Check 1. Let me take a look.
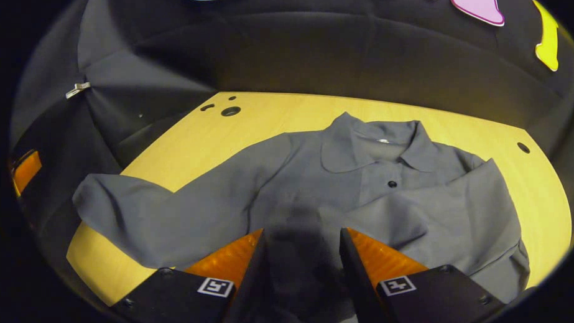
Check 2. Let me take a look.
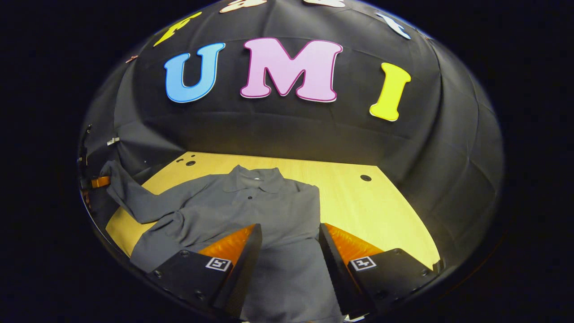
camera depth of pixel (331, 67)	37.1 cm
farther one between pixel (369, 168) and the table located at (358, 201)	pixel (369, 168)
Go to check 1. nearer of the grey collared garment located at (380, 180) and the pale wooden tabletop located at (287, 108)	the grey collared garment
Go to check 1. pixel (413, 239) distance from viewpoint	18.8 cm
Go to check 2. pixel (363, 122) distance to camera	51.2 cm
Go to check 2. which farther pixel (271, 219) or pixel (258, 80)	pixel (258, 80)
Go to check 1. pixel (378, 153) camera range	32.6 cm
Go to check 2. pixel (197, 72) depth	37.3 cm
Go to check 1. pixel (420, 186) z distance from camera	25.9 cm
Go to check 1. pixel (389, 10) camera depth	23.7 cm
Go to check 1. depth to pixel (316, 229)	21.8 cm
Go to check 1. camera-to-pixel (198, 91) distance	57.2 cm
